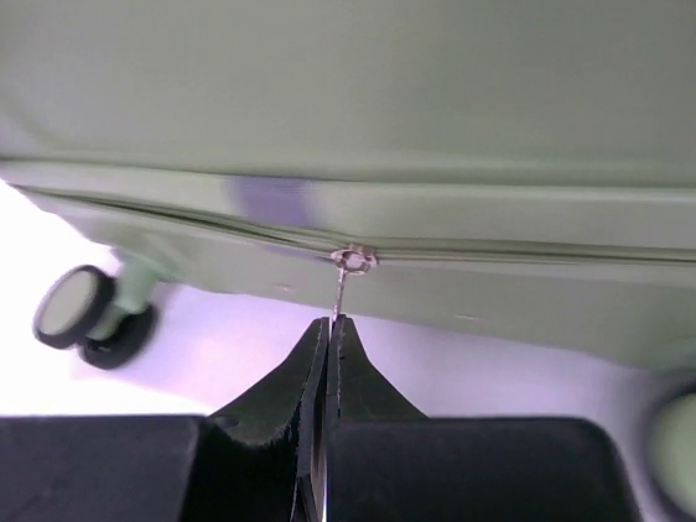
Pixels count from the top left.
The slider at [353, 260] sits 15.6 centimeters from the camera.
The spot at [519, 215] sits 12.5 centimeters from the camera.
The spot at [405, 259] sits 15.2 centimeters from the camera.
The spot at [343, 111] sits 11.9 centimeters from the camera.
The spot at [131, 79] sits 13.4 centimeters from the camera.
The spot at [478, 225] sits 13.3 centimeters from the camera.
